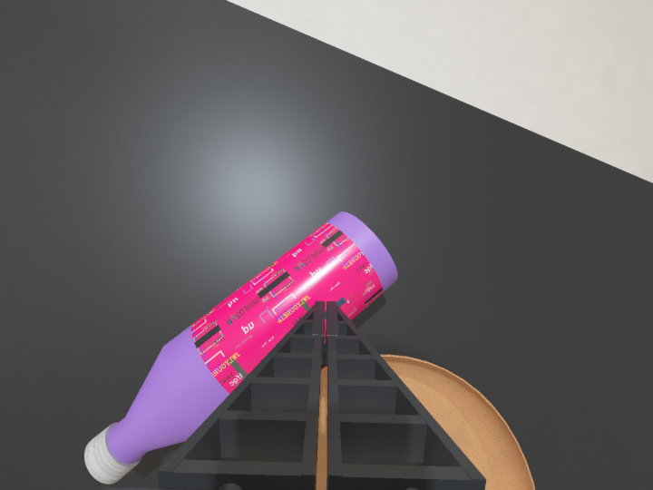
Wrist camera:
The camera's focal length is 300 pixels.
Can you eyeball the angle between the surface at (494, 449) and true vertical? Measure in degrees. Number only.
51
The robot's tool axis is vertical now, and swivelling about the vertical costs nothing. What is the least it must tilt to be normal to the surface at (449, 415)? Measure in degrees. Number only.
0
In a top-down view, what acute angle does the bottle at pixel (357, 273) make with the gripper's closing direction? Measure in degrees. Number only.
40
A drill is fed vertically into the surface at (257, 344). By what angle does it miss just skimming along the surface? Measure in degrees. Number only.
86
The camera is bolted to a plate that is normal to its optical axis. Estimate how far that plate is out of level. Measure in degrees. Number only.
13
